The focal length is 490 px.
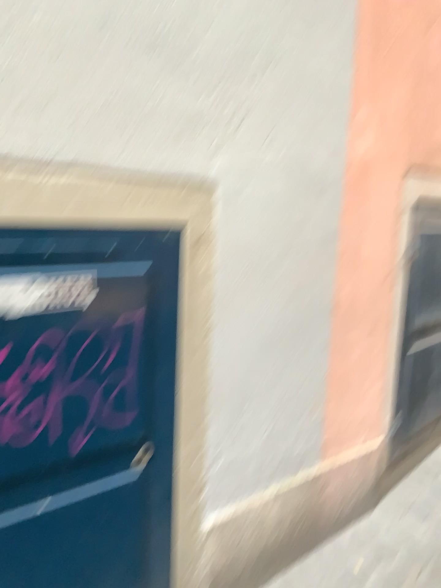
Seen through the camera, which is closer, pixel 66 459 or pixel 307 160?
pixel 66 459

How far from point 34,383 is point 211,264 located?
0.58 meters

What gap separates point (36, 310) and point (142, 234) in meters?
0.33

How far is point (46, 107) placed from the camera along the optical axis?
1079 millimetres

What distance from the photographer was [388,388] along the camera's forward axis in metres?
2.26

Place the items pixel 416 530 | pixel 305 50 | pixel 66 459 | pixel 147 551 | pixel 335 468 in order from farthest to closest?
pixel 416 530, pixel 335 468, pixel 305 50, pixel 147 551, pixel 66 459

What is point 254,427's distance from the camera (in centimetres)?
168

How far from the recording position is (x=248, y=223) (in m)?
1.51

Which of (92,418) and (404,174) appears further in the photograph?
(404,174)

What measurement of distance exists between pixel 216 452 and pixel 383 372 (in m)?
0.99

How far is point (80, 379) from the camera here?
48.0 inches

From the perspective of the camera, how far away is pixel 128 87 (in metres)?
1.19

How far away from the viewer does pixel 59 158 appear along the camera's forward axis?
1.11 meters

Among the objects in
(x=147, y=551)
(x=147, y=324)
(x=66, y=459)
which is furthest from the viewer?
(x=147, y=551)

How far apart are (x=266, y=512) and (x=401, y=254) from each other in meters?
1.21

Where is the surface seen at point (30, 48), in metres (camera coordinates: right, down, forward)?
(-0.40, -0.51, 1.04)

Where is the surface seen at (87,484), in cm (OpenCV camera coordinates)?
(-35, 50, 128)

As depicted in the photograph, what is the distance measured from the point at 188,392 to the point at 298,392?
52cm

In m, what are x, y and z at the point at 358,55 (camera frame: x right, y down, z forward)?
(0.48, -0.84, 1.74)

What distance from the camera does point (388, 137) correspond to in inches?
76.8

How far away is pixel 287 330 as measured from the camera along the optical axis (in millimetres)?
1712

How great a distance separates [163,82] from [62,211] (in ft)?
1.40

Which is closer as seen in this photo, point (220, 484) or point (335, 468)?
point (220, 484)
